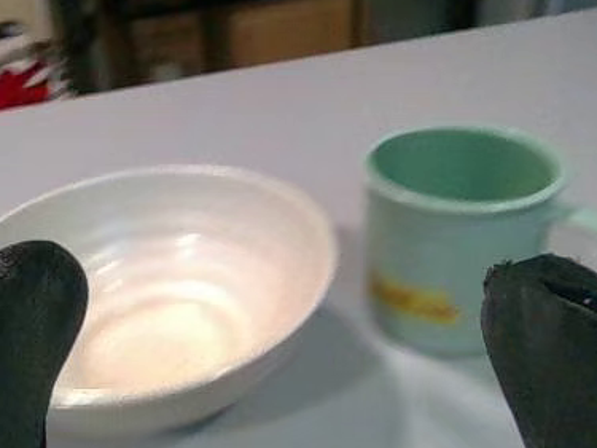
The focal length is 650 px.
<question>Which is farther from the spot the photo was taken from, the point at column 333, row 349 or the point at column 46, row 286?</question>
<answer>point at column 333, row 349</answer>
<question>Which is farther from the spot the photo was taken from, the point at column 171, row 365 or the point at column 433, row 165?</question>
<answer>point at column 433, row 165</answer>
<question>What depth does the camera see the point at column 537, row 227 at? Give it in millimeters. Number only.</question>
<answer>272</answer>
